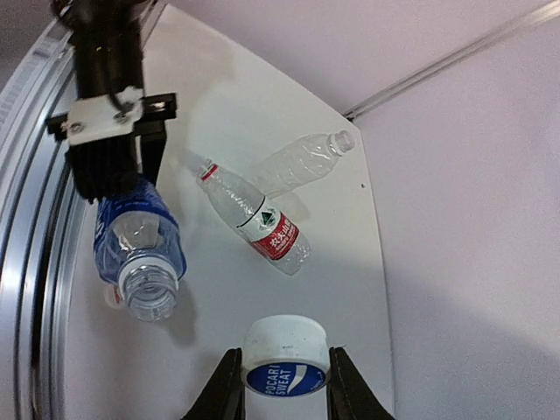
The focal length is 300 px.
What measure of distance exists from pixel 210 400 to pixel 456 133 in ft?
2.73

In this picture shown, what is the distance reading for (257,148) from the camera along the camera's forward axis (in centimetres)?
56.6

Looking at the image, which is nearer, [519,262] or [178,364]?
[178,364]

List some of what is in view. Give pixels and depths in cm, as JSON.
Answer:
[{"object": "white cap", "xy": [286, 351], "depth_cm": 8.0}]

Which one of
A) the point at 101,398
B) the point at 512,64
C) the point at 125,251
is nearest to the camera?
the point at 125,251

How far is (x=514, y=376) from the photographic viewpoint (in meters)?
0.43

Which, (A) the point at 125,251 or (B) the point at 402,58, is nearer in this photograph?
(A) the point at 125,251

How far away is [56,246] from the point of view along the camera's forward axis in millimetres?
275

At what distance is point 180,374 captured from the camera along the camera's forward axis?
1.058 ft

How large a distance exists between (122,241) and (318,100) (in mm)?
774

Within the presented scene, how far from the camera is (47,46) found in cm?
30.6

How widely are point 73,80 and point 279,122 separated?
432 millimetres

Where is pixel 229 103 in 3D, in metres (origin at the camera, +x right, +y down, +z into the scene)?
(-0.101, -0.205, 0.551)

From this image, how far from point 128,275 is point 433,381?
0.72 metres

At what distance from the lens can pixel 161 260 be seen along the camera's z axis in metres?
0.14

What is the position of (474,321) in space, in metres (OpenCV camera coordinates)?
(0.435, 0.254, 0.543)

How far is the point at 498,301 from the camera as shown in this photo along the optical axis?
515mm

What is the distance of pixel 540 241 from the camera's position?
475mm
